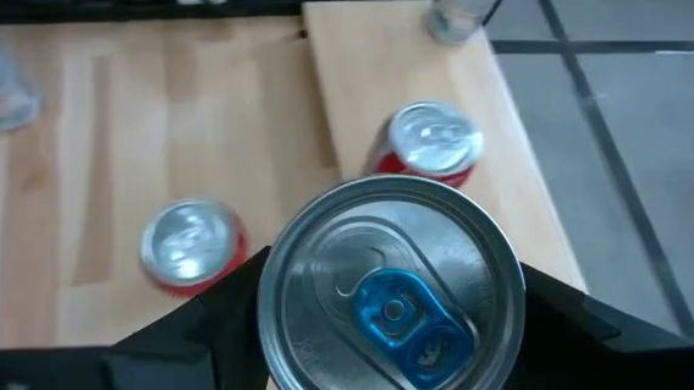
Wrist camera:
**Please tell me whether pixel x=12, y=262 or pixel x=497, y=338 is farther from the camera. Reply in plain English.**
Looks like pixel x=12, y=262.

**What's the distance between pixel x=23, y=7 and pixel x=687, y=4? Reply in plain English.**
2.718 m

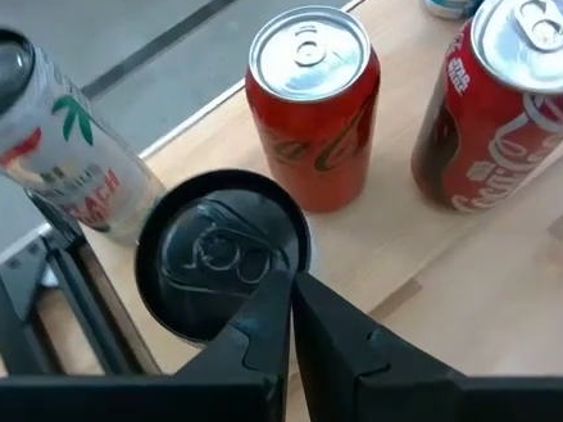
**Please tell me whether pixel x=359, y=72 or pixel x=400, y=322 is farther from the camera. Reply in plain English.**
Looks like pixel x=400, y=322.

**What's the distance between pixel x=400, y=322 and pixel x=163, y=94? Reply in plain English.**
1.398 m

